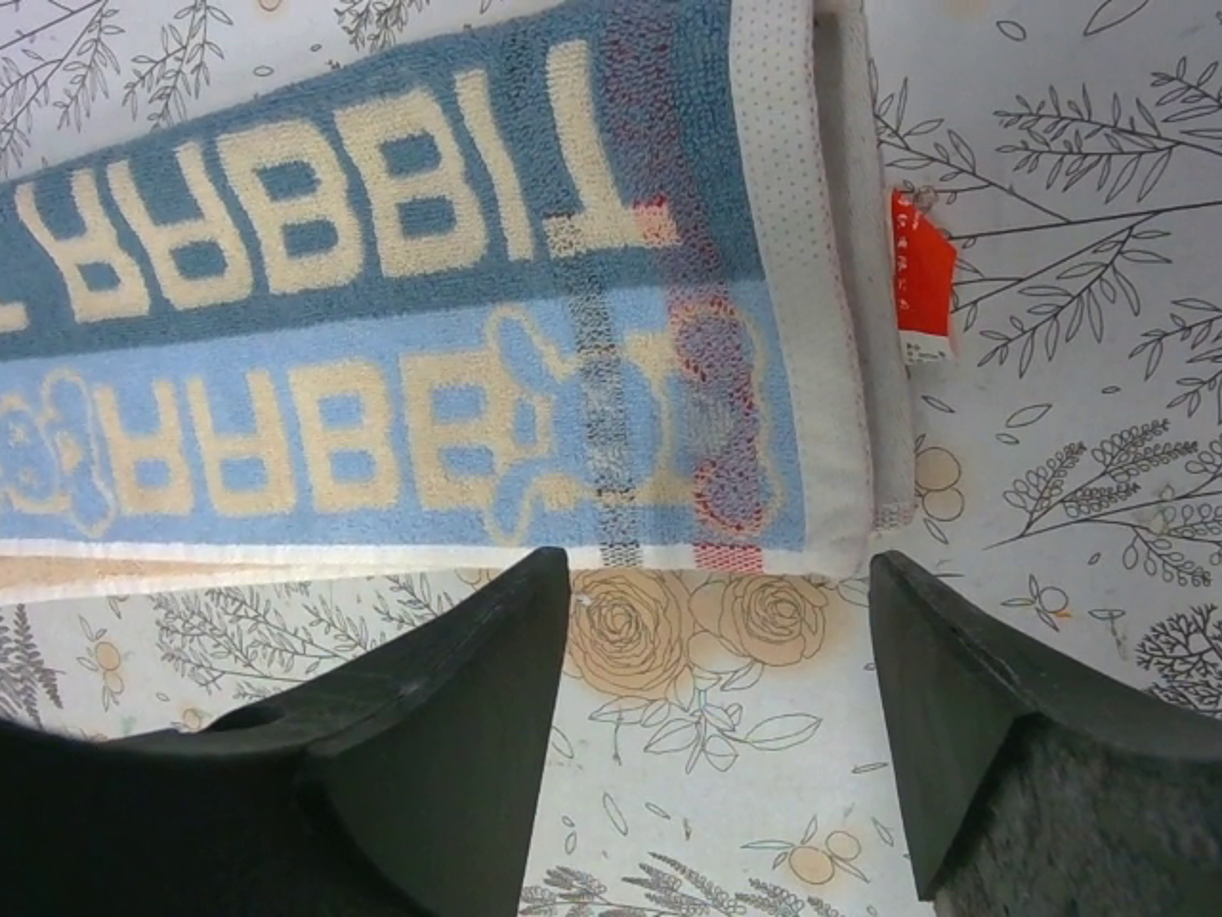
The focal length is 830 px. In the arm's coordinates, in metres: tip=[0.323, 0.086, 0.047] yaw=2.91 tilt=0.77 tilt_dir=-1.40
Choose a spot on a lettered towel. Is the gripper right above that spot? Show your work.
Lettered towel: at (453, 314)
Going straight down, the gripper lands at: (774, 520)
Gap right in the image ~ -0.086 m
Gap up in the image ~ 0.045 m
Image right, in the arm's axes = (cos(yaw), sin(yaw)) = (cos(2.91), sin(2.91)) = (-0.973, 0.230)
Image up, in the arm's axes = (-sin(yaw), cos(yaw)) = (-0.230, -0.973)
Move = gap right * image right + gap up * image up = -0.086 * (-0.973, 0.230) + 0.045 * (-0.230, -0.973) = (0.073, -0.064) m
Target = tip + move = (0.323, 0.086) + (0.073, -0.064) = (0.396, 0.022) m
Distance to move = sqrt(0.073**2 + (-0.064)**2) = 0.097 m
Lined up (within 0.02 m)? 0.097 >= 0.02, so no
